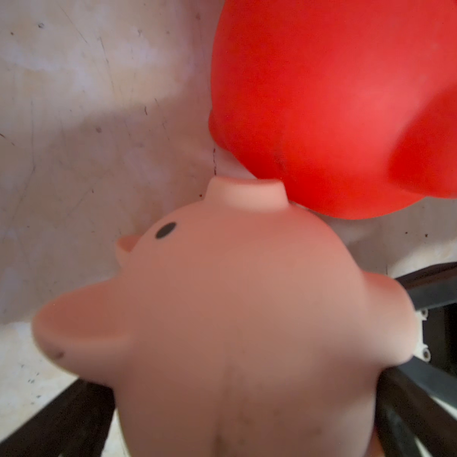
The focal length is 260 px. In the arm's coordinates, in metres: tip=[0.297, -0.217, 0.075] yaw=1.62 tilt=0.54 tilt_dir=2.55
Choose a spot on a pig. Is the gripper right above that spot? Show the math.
Pig: at (357, 91)
Where the gripper would land: (205, 309)
Gap right in the image ≈ 0.025 m
Gap up in the image ≈ 0.087 m
Image right, in the arm's axes = (cos(yaw), sin(yaw)) = (cos(1.62), sin(1.62)) = (-0.049, 0.999)
Image up, in the arm's axes = (-sin(yaw), cos(yaw)) = (-0.999, -0.049)
Move = gap right · image right + gap up · image up = 0.025 · (-0.049, 0.999) + 0.087 · (-0.999, -0.049) = (-0.088, 0.021) m
Target = tip + move = (0.297, -0.217) + (-0.088, 0.021) = (0.209, -0.196) m
Distance to move = √((-0.088)² + 0.021²) = 0.090 m
Lined up (within 0.02 m)? 0.090 ≥ 0.02, so no
